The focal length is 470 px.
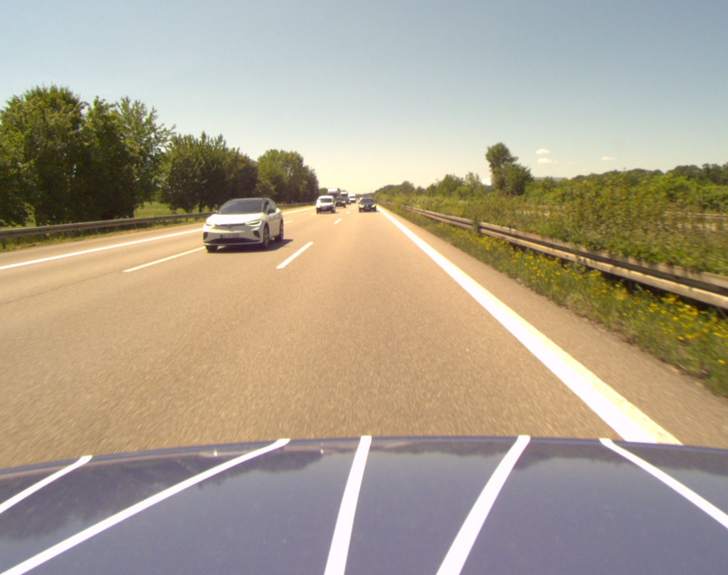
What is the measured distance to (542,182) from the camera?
67416 millimetres

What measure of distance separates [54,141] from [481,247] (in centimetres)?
2534

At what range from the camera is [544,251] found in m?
8.46

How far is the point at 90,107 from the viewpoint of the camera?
28765 mm

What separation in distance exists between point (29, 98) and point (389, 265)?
29.7 meters

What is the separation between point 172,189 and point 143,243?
30.6 metres

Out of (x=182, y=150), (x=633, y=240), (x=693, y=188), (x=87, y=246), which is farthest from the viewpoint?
(x=182, y=150)

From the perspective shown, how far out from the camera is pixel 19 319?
713 centimetres

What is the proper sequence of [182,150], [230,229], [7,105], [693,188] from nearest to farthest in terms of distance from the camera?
[230,229], [7,105], [693,188], [182,150]

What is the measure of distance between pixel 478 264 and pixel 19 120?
2580 cm

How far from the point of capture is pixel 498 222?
11.5m

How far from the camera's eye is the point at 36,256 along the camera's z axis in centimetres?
1558

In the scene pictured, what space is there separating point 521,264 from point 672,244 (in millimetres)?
3008

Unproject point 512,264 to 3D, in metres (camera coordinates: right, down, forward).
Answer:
(3.10, -0.52, 9.72)

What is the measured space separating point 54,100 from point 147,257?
833 inches

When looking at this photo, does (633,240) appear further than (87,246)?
No

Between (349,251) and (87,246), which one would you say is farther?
(87,246)

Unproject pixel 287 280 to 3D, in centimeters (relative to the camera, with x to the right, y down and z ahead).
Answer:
(-155, -20, 968)

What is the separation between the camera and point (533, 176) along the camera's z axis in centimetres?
7633

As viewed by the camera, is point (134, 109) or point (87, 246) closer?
point (87, 246)

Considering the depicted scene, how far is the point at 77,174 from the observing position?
27966 mm

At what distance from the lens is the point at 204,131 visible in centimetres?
4933

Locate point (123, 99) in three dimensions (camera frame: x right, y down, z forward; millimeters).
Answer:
(-19245, -15075, 35406)
